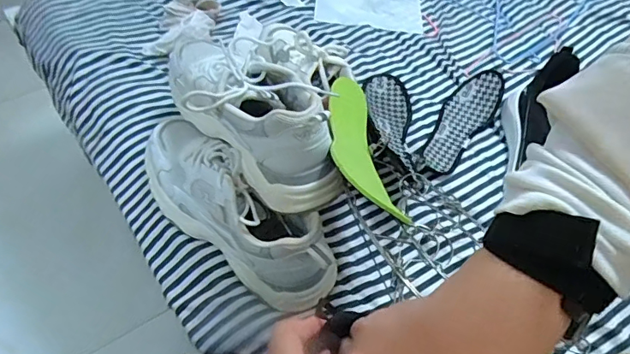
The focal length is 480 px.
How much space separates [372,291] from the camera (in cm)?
55.5

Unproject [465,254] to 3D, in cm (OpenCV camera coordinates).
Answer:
(18.6, 9.6, 59.9)

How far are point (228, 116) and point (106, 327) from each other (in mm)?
690

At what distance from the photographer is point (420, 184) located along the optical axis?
63.9 centimetres

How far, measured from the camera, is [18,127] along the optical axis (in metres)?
1.188

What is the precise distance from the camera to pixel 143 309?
38.02 inches

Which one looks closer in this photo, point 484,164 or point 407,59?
point 484,164

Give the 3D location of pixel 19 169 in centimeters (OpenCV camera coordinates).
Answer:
(-70.0, -1.7, 114.6)

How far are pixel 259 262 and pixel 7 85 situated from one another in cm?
105.6

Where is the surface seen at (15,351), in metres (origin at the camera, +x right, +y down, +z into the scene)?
(-0.580, 0.339, 0.937)

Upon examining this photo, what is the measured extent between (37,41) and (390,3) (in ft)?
1.933

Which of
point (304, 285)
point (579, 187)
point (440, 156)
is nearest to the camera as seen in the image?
point (579, 187)

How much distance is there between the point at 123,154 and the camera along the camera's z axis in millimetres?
644

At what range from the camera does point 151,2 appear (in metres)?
0.799

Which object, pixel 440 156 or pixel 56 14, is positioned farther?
pixel 56 14

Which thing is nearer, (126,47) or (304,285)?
(304,285)

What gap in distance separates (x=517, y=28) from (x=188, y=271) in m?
0.723

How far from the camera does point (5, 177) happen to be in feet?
3.743

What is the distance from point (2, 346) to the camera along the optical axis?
0.938m

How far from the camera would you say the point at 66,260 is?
3.217ft

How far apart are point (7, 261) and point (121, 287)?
0.855 ft

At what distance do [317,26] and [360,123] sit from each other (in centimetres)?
30.6

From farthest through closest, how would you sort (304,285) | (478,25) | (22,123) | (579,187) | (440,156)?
(22,123) > (478,25) > (440,156) > (304,285) > (579,187)
